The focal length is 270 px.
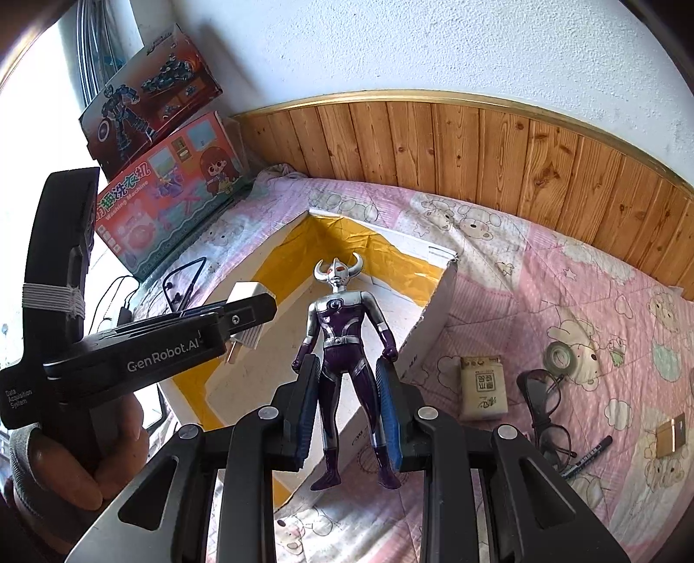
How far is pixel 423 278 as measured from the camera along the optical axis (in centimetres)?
31.9

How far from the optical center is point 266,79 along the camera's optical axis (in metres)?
0.496

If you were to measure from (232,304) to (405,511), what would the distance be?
0.869 feet

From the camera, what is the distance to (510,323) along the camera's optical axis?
316mm

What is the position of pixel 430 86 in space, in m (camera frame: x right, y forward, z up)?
(0.149, 0.355, 0.373)

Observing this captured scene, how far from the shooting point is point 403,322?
14.02 inches

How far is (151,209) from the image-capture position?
1.858 feet

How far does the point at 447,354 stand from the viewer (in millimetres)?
316

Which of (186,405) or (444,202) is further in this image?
(444,202)

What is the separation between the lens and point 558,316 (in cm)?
29.8

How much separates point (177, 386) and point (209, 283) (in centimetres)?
28.6

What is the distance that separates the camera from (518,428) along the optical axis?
0.232 m

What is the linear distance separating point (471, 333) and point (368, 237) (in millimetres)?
186

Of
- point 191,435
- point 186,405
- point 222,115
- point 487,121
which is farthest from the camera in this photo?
point 222,115

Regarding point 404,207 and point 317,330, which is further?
point 404,207

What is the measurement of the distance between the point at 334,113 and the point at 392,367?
588 mm

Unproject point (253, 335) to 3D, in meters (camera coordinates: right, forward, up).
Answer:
(-0.061, 0.164, -0.027)

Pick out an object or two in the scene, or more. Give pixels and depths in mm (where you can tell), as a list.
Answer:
- toy boxes (169, 195): 596 mm
- marker (588, 457)
- tape roll (563, 357): 260 mm
- small packet (482, 388): 254 mm
